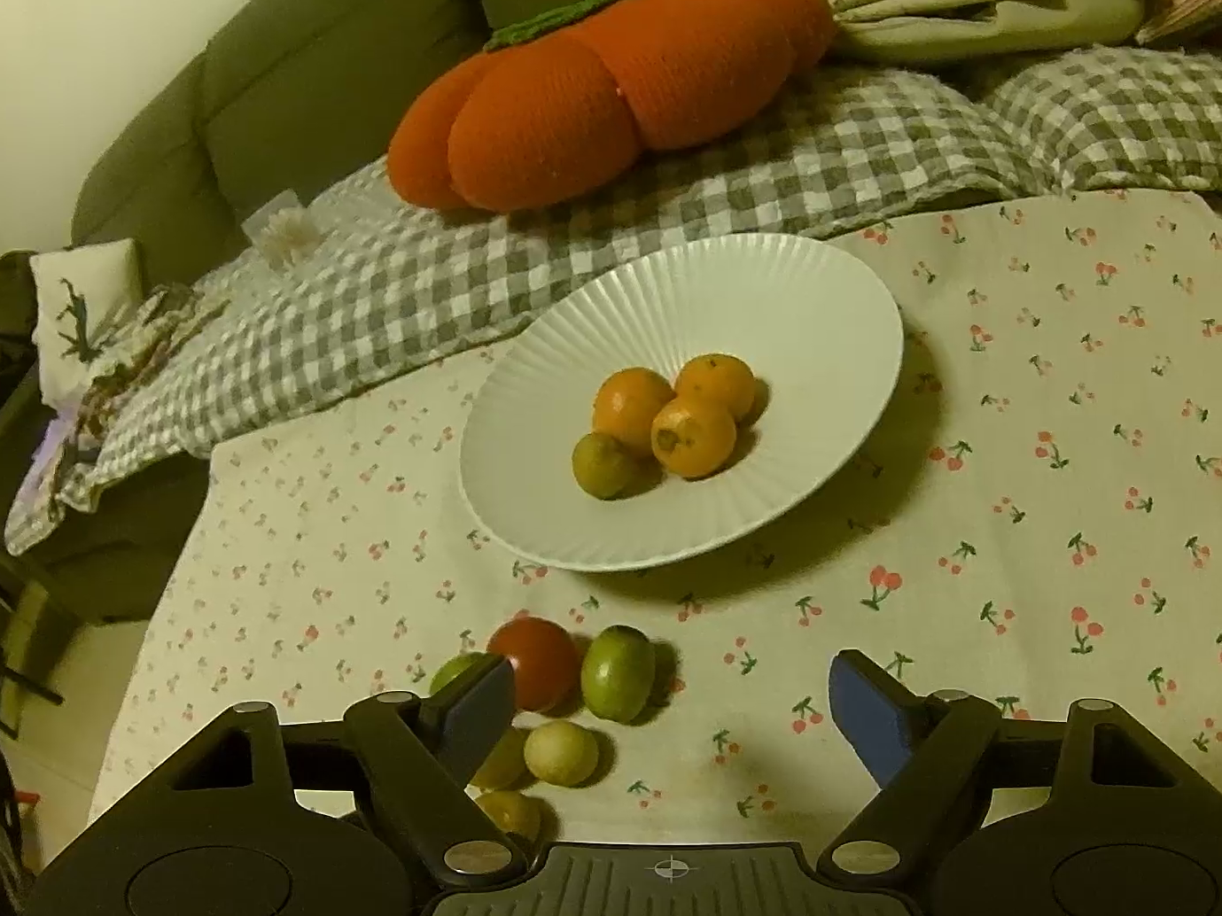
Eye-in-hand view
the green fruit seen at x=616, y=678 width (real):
2.6cm
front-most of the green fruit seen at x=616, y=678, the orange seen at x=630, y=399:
The green fruit
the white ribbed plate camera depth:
30.1cm
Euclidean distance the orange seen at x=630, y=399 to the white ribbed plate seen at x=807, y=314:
9.5cm
